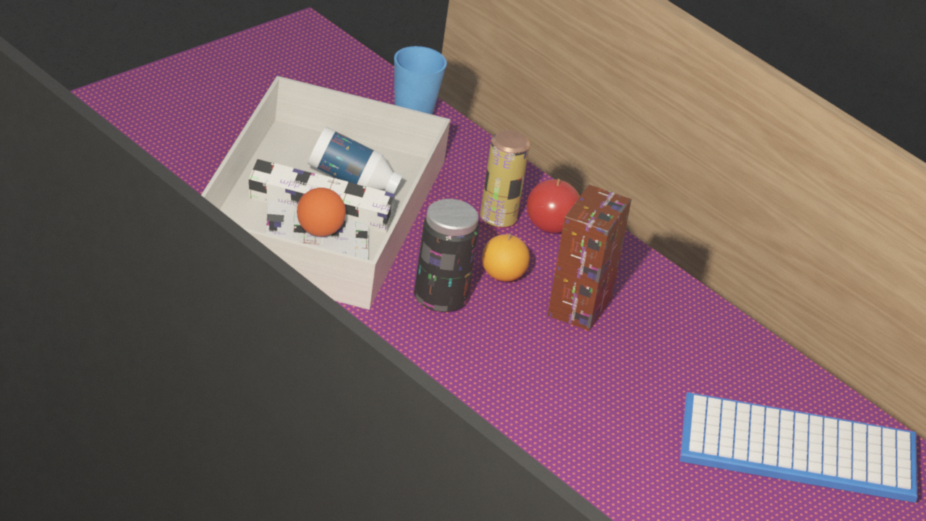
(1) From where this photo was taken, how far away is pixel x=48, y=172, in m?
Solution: 3.53 meters
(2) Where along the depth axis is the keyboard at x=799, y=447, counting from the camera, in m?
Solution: 3.45 meters
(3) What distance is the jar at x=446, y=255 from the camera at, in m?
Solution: 3.56 meters
